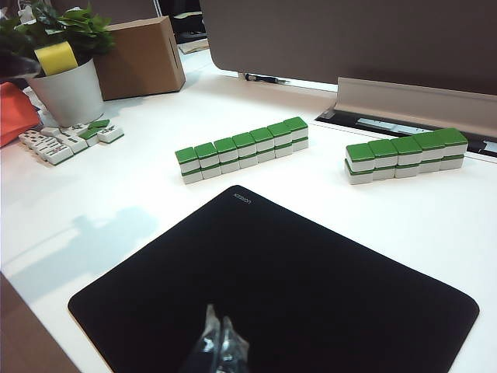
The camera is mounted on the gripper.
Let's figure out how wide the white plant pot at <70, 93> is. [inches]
5.1 in.
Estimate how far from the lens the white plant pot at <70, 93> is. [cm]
79.5 cm.
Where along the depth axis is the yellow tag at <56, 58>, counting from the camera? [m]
0.742 m.
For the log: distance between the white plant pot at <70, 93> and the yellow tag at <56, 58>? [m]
0.080 m.
